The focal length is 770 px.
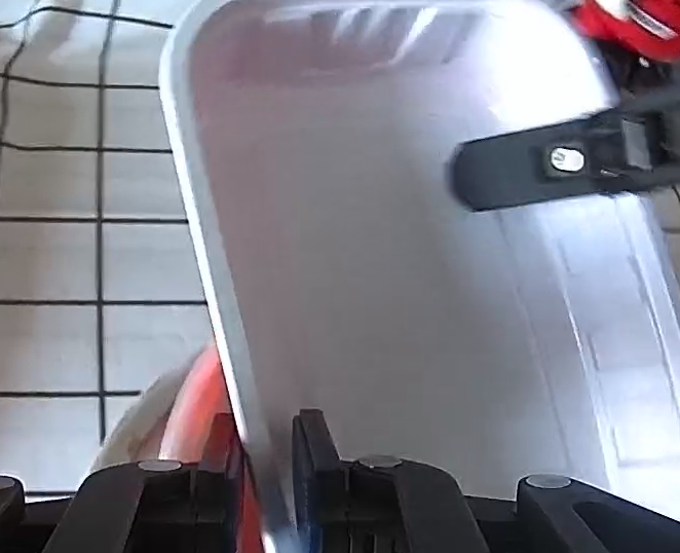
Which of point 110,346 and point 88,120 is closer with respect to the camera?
point 110,346

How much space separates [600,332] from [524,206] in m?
0.038

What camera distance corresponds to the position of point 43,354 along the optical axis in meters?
0.286

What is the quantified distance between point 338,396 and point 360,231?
0.125 feet

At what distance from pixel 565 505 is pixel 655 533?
0.012 m

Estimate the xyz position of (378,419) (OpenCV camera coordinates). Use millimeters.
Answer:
(9, 33, 173)

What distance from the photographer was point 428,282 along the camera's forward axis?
18.4 cm

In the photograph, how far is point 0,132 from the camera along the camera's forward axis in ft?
1.054

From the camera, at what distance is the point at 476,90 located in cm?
19.1

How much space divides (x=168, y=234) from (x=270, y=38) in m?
0.175

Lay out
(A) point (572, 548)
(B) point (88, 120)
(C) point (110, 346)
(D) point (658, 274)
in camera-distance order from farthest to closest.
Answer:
(B) point (88, 120) > (C) point (110, 346) > (D) point (658, 274) > (A) point (572, 548)

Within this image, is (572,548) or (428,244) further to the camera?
(428,244)

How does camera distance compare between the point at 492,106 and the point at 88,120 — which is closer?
the point at 492,106

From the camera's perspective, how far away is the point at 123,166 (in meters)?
0.337

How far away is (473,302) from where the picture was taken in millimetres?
188

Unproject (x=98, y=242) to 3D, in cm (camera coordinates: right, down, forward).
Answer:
(-10.3, -1.4, 31.6)

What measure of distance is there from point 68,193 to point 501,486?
0.751 ft

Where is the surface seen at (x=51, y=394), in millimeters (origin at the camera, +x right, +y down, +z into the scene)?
(-110, 46, 280)

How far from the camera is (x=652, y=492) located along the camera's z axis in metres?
0.175

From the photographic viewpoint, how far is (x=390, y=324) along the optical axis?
179 millimetres

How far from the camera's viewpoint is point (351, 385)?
172 millimetres

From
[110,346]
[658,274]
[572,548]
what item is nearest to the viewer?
[572,548]
